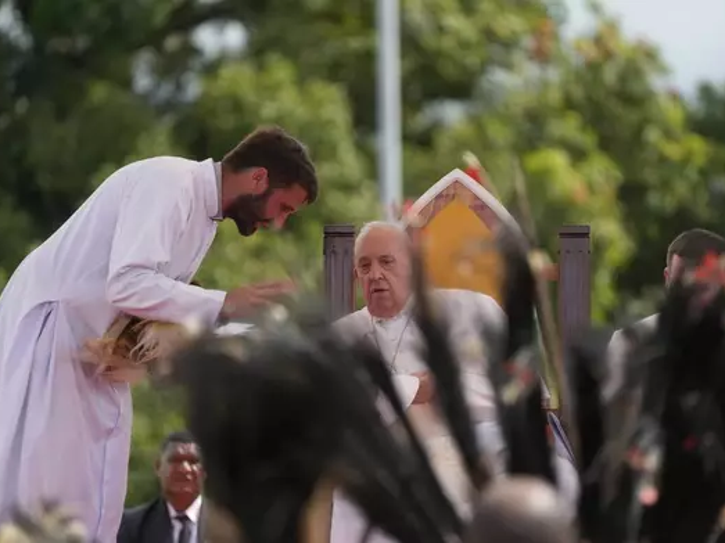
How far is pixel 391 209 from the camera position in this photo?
551 centimetres

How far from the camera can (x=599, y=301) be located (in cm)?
3256

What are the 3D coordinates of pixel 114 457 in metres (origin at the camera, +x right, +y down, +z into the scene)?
(-0.68, 0.51, 8.71)

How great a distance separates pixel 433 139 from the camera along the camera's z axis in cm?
3598

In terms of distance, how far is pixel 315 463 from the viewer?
155 inches

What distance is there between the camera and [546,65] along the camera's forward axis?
37317mm

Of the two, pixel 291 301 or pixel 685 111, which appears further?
pixel 685 111

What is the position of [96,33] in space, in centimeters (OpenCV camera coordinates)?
(-269, -240, 3230)

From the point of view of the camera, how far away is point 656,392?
425 centimetres

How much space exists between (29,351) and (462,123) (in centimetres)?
2660

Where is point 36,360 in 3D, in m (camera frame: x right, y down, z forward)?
(-0.87, 0.24, 8.55)

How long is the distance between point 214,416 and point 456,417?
1.92ft

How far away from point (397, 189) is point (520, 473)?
2826 centimetres

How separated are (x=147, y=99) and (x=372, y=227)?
24.0m

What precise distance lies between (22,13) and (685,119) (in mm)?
10953

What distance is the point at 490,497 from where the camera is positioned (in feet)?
12.4

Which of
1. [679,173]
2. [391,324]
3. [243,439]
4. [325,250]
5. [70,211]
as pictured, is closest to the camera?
[243,439]

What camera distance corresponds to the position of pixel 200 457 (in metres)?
3.92

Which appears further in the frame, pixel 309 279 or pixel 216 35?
pixel 216 35

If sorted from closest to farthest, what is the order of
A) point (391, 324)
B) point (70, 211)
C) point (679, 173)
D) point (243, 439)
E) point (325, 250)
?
point (243, 439)
point (391, 324)
point (325, 250)
point (70, 211)
point (679, 173)

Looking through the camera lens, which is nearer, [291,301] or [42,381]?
[291,301]

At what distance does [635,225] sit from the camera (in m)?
38.9

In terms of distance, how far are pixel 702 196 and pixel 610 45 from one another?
282 centimetres
